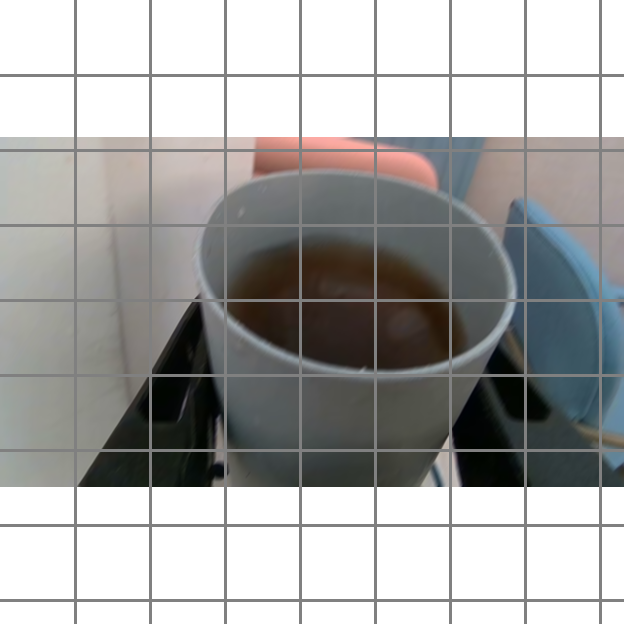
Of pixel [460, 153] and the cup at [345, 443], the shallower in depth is the cup at [345, 443].
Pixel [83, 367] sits 12 cm from the camera.
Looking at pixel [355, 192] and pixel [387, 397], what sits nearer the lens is pixel [387, 397].
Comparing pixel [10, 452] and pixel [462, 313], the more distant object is pixel [10, 452].
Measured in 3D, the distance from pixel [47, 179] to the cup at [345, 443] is 9 cm.
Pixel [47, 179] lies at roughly 10 cm from the camera.
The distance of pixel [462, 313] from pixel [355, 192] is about 4 cm.
